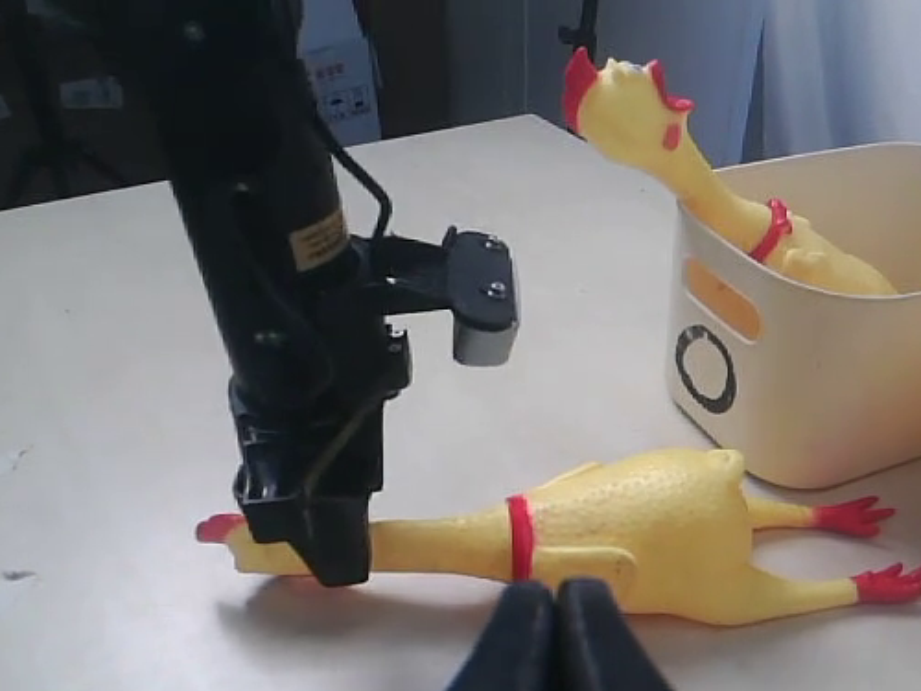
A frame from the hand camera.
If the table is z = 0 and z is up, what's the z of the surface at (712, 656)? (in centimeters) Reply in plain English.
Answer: It's 0.0 centimeters up.
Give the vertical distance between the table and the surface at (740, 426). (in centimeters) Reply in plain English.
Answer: Its height is 3.1 centimeters.
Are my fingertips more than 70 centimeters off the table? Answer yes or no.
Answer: No.
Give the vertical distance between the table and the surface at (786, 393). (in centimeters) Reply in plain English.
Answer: Its height is 7.5 centimeters.
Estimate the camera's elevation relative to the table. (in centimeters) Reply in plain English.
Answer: It's 36.3 centimeters up.
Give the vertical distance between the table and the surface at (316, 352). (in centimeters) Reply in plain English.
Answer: Its height is 17.8 centimeters.
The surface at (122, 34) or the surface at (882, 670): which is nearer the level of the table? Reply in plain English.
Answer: It's the surface at (882, 670).
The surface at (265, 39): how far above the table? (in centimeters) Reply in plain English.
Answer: Its height is 28.9 centimeters.
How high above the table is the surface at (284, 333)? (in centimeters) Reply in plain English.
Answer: Its height is 18.8 centimeters.
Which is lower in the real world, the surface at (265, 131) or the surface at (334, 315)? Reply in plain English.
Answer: The surface at (334, 315) is lower.
